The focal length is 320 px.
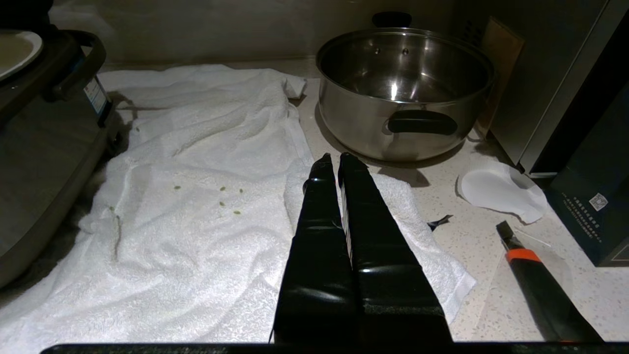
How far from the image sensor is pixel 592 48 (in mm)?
280

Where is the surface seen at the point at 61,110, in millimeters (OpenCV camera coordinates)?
(-280, -73, 345)

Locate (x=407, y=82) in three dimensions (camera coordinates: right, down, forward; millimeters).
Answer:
(147, -156, 522)

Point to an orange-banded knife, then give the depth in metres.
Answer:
(535, 275), 0.310 metres

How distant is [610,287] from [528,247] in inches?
3.00

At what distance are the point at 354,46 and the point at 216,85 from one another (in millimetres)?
247

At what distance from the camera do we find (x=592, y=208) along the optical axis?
325 mm

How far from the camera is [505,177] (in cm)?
39.7

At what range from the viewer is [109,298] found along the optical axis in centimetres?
31.1

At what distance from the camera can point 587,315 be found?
0.296 meters

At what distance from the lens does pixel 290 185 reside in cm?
37.5

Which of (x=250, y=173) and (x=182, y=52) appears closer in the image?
(x=250, y=173)

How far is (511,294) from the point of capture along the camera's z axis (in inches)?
12.14

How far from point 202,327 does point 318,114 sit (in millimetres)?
353

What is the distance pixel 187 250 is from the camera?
347mm

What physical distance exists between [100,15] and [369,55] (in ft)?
1.661

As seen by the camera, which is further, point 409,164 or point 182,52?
point 182,52

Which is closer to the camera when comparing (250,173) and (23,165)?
(23,165)

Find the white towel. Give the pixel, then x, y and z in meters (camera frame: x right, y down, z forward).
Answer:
[196,196], at (-0.151, 0.024, 0.398)
